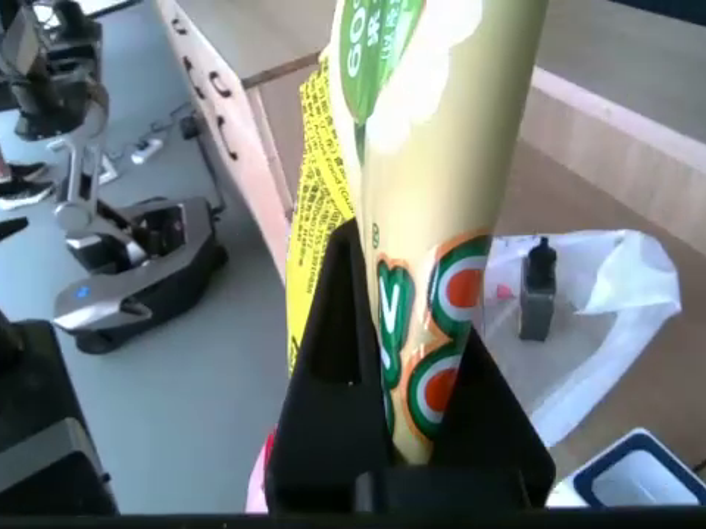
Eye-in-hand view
Question: Of the spot at pixel (597, 482) and the spot at pixel (197, 350), which one is farther from the camera? Tell me briefly.
Answer: The spot at pixel (197, 350), I'd say.

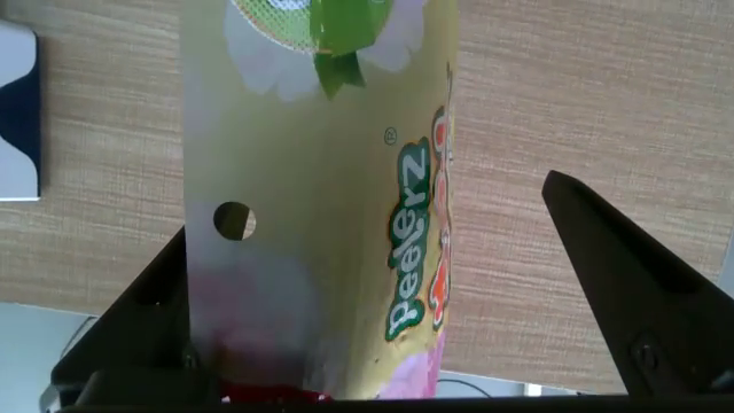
Question: Of the spot at pixel (649, 348) and the spot at pixel (662, 33), which one is farther from the camera? Tell me briefly.
Answer: The spot at pixel (662, 33), I'd say.

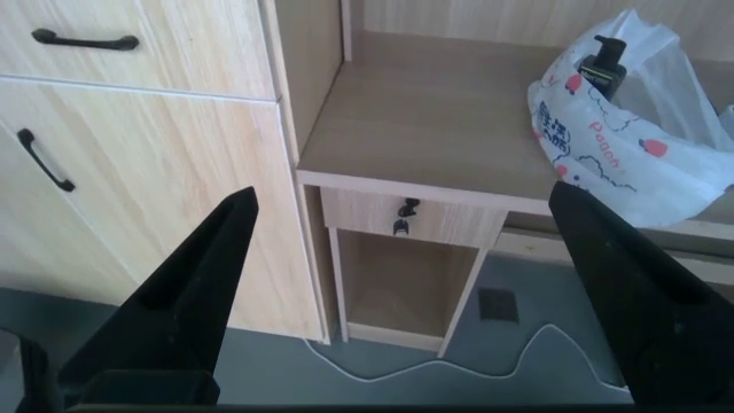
Question: Of the spot at pixel (338, 51) and the spot at pixel (264, 77), which one is farther from the camera? Tell me briefly.
Answer: The spot at pixel (338, 51), I'd say.

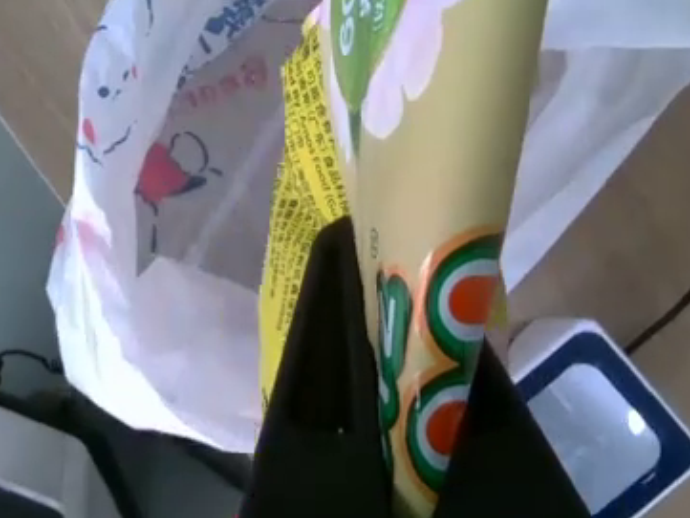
Question: Of the spot at pixel (41, 37) and the spot at pixel (37, 237), which one is farther from the camera? Tell me briefly.
Answer: The spot at pixel (37, 237), I'd say.

